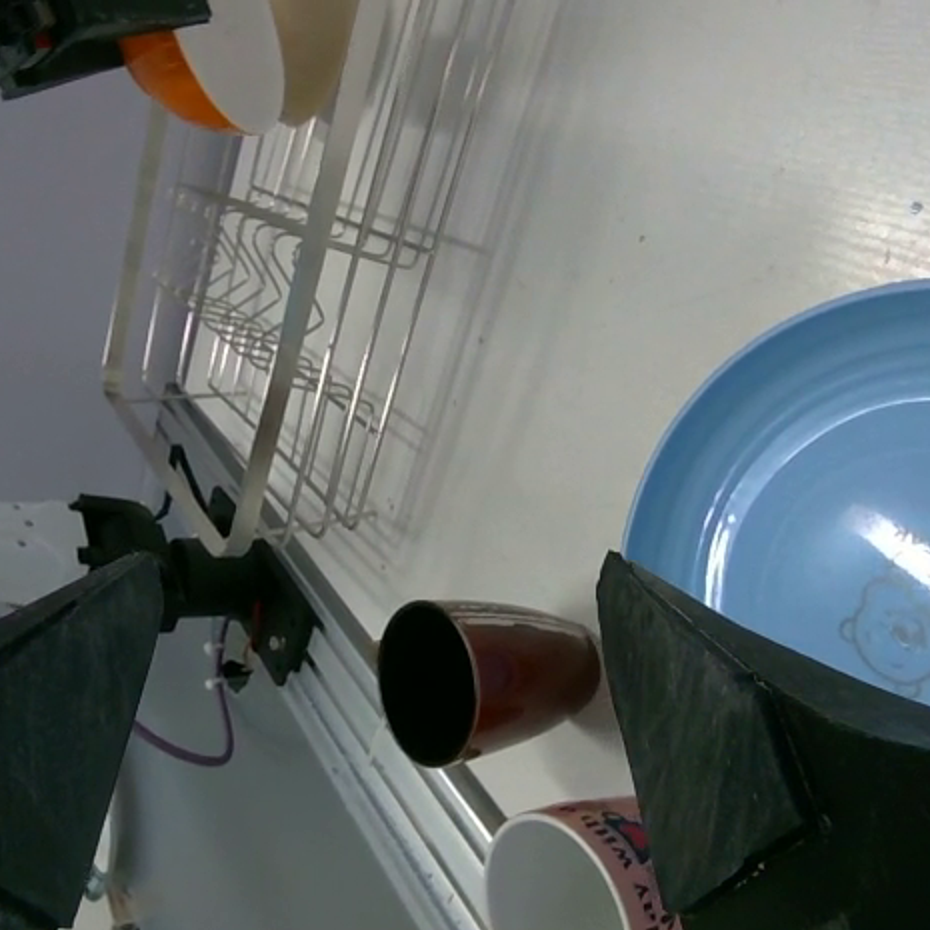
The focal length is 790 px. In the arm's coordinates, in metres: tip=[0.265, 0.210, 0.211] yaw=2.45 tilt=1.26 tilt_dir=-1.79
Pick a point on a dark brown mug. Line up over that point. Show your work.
Dark brown mug: pixel (479, 679)
Spot straight below the gripper: (849, 578)
Offset right in the image ≈ -0.107 m
Offset up in the image ≈ -0.038 m
Image right, in the arm's axes = (cos(yaw), sin(yaw)) = (cos(2.45), sin(2.45)) = (-0.770, 0.638)
Image up, in the arm's axes = (-sin(yaw), cos(yaw)) = (-0.638, -0.770)
Move = offset right × image right + offset up × image up = -0.107 × (-0.770, 0.638) + (-0.038) × (-0.638, -0.770) = (0.107, -0.039) m
New position = tip + move = (0.265, 0.210) + (0.107, -0.039) = (0.372, 0.171) m
Distance to move = √(0.107² + (-0.039)²) = 0.114 m
Lined up to begin with (within 0.02 m)? 0.114 ≥ 0.02, so no
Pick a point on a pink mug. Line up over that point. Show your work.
Pink mug: pixel (573, 895)
Spot straight below the gripper: (849, 578)
Offset right in the image ≈ -0.087 m
Offset up in the image ≈ -0.115 m
Image right, in the arm's axes = (cos(yaw), sin(yaw)) = (cos(2.45), sin(2.45)) = (-0.770, 0.638)
Image up, in the arm's axes = (-sin(yaw), cos(yaw)) = (-0.638, -0.770)
Move = offset right × image right + offset up × image up = -0.087 × (-0.770, 0.638) + (-0.115) × (-0.638, -0.770) = (0.140, 0.033) m
New position = tip + move = (0.265, 0.210) + (0.140, 0.033) = (0.405, 0.243) m
Distance to move = √(0.140² + 0.033²) = 0.144 m
Lined up to begin with (within 0.02 m)? 0.144 ≥ 0.02, so no
